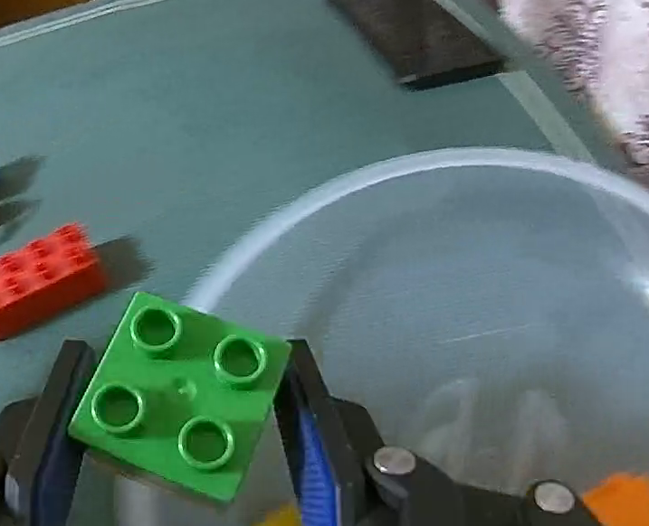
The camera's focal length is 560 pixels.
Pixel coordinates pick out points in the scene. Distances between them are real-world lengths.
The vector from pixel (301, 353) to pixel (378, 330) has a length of 10.8 centimetres.
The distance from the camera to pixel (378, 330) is 21.7 centimetres.
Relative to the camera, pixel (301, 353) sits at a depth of 11.3 centimetres.
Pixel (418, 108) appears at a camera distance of 31.8 centimetres.
